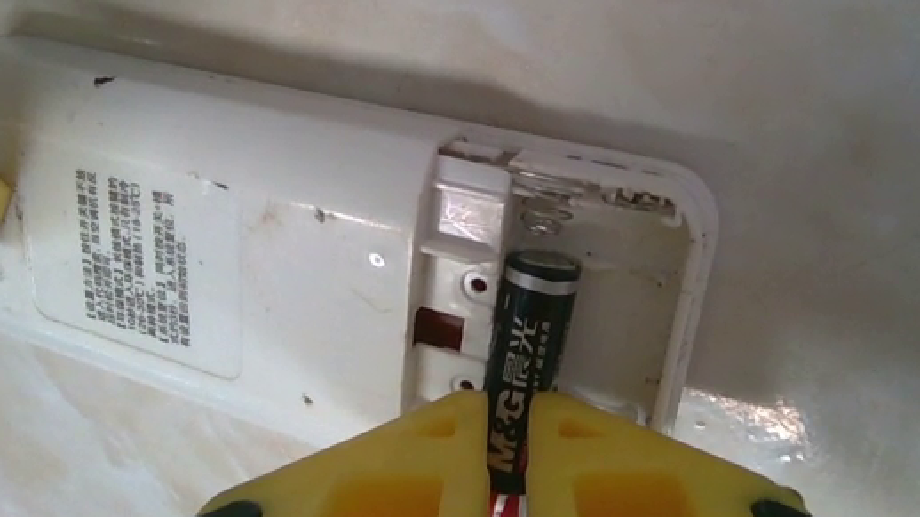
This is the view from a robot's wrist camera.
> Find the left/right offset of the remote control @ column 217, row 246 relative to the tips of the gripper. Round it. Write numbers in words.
Left: four centimetres
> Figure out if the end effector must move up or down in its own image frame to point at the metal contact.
Up
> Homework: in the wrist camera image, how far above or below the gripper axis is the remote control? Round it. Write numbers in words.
Up: two centimetres
